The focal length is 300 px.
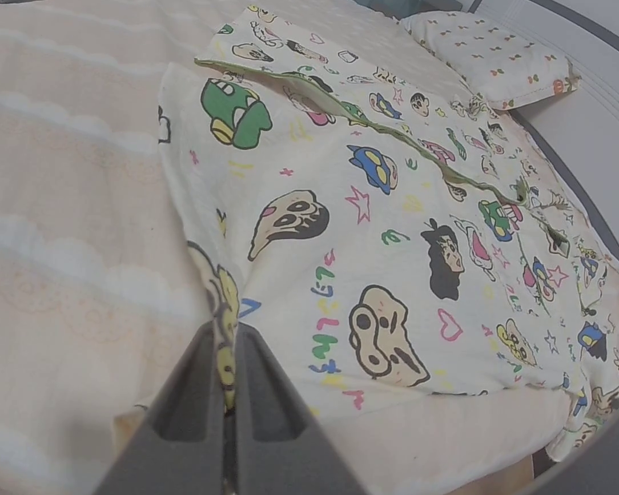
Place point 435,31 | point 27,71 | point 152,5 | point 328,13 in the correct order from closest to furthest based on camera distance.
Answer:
point 27,71 → point 152,5 → point 328,13 → point 435,31

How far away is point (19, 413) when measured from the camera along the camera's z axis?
66 millimetres

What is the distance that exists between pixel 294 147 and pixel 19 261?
0.498 feet

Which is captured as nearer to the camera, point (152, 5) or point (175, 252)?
point (175, 252)

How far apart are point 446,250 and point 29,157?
251 millimetres

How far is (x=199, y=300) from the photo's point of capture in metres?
0.112

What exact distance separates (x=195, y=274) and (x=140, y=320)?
2.9 centimetres

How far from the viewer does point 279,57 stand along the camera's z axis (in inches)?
10.24

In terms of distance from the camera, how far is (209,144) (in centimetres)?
13.1

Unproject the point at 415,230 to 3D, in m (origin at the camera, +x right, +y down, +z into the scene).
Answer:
(0.068, -0.009, 0.192)

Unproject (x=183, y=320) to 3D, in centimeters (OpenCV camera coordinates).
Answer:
(-4.7, 3.0, 10.8)

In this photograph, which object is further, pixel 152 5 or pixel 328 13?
pixel 328 13

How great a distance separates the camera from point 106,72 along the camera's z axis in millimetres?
149

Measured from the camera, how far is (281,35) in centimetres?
30.7

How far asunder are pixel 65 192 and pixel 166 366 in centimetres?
8.8

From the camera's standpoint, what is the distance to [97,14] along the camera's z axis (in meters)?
0.181

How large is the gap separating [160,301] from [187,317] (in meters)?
0.012

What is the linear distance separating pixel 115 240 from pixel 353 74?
326mm

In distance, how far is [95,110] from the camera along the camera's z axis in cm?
13.1

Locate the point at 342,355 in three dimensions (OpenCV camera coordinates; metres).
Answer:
(0.014, 0.044, 0.126)

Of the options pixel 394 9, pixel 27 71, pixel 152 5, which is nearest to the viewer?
pixel 27 71

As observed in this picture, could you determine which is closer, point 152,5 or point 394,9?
point 152,5

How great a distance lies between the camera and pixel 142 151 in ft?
0.440
